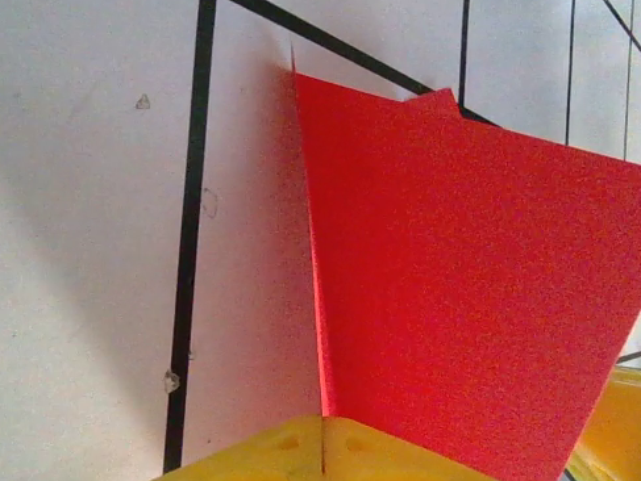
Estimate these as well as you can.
Q: Estimate the distance from the camera to pixel (54, 333). A rough figure will do. Reply in plain English.
A: I'd estimate 3 inches.
Q: Estimate the distance from the camera to pixel (30, 179). A rough figure will do. Reply in plain English.
A: I'd estimate 3 inches.
Q: Estimate the distance from the camera to pixel (506, 63). A rough figure will do. Reply in plain English.
A: I'd estimate 8 inches.
Q: Estimate the distance from the camera to pixel (512, 333). A rough figure will do. Reply in plain English.
A: I'd estimate 5 inches.
Q: Estimate the distance from the camera to pixel (150, 471). A rough figure will do. Reply in plain English.
A: I'd estimate 4 inches.
Q: Estimate the distance from the camera to pixel (174, 262). A rough figure will do. Reply in plain English.
A: I'd estimate 4 inches.
Q: Is pixel (529, 51) in excess of 20 inches from the lens? (Y/N)
A: N
